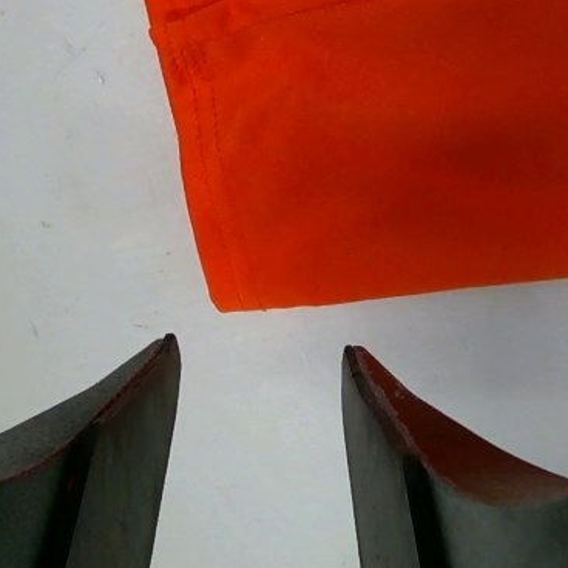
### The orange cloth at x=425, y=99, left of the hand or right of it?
Right

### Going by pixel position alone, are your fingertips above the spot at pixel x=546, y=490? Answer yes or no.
Yes

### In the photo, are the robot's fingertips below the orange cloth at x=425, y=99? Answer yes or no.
Yes

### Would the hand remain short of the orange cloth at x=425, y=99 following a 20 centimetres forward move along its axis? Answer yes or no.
No

